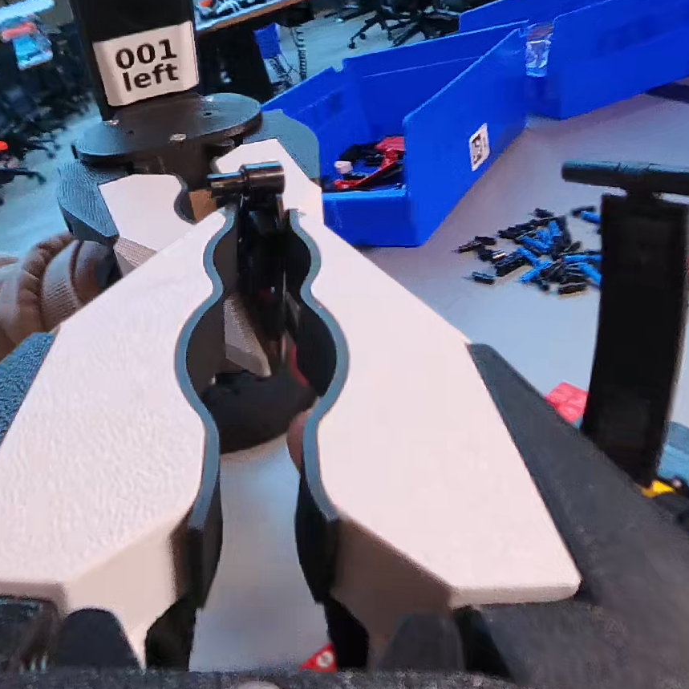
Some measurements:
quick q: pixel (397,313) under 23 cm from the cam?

Yes

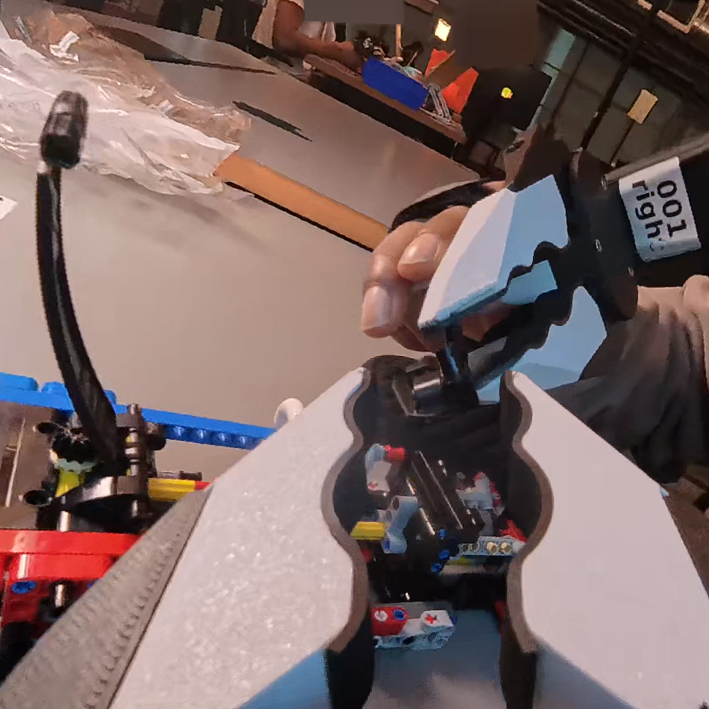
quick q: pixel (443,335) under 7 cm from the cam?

No

